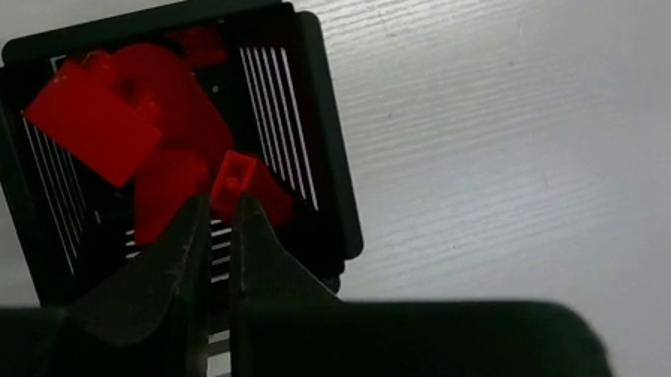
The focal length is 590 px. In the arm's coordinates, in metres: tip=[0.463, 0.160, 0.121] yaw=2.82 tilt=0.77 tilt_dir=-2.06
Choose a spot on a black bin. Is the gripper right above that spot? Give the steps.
Black bin: pixel (272, 94)
Spot straight below the gripper: (208, 178)
Error right in the image: about 0.022 m
Error up in the image: about 0.027 m
Image right, in the arm's axes = (cos(yaw), sin(yaw)) = (cos(2.82), sin(2.82)) = (-0.949, 0.316)
Image up, in the arm's axes = (-sin(yaw), cos(yaw)) = (-0.316, -0.949)
Move = error right * image right + error up * image up = 0.022 * (-0.949, 0.316) + 0.027 * (-0.316, -0.949) = (-0.029, -0.019) m
Goal = tip + move = (0.463, 0.160) + (-0.029, -0.019) = (0.434, 0.141) m
Length of the move = sqrt((-0.029)^2 + (-0.019)^2) = 0.035 m
Lined up (within 0.02 m)? 0.035 >= 0.02, so no
